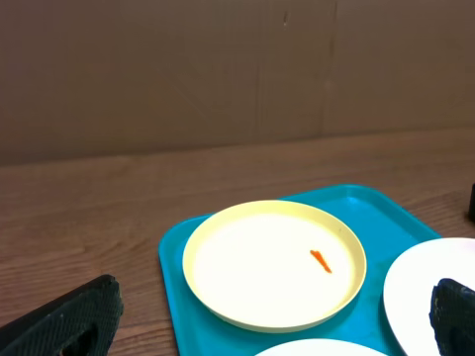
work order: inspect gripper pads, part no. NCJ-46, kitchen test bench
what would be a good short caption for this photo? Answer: plates and a tray on a wooden table
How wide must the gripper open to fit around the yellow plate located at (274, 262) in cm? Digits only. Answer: 18.1
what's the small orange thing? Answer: a thin orange stick-like piece, maybe carrot
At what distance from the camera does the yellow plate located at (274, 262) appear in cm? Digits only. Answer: 34.2
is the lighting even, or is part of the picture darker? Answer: the left side of the picture is noticeably darker than the right.
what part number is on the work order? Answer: NCJ-46
